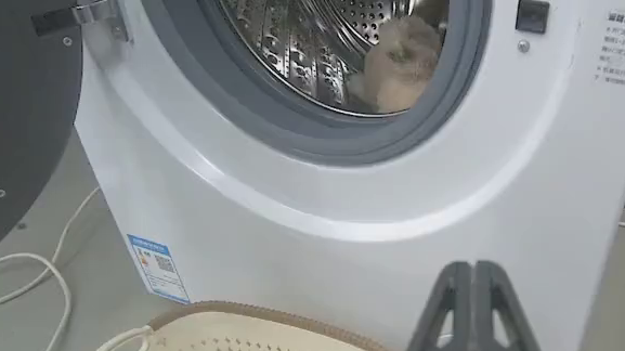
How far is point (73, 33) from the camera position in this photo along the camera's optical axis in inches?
22.72

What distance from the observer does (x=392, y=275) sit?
1.830 ft

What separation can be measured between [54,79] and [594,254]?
0.515m

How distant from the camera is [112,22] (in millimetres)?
601

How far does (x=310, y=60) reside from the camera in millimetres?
849

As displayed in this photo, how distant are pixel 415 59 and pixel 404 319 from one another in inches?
11.45

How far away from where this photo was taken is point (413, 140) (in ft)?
1.580

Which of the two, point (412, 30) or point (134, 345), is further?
point (134, 345)

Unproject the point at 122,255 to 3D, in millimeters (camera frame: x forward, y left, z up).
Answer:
(992, 310, -138)

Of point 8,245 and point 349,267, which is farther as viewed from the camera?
point 8,245

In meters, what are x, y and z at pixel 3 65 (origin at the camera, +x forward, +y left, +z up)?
(0.538, 0.254, 0.089)

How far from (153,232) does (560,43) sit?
0.560m

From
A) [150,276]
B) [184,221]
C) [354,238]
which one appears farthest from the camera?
[150,276]

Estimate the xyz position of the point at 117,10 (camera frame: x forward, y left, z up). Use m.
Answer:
(0.593, 0.179, 0.155)

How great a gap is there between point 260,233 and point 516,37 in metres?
0.365

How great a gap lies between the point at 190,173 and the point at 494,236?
1.139 ft

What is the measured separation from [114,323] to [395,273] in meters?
0.488

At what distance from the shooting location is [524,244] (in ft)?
1.462

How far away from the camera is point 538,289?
46.1cm

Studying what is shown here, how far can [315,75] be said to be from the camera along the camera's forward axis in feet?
2.752

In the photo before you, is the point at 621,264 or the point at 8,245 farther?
the point at 8,245

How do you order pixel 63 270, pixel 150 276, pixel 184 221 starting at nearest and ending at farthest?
pixel 184 221 < pixel 150 276 < pixel 63 270

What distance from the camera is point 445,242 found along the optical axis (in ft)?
1.624
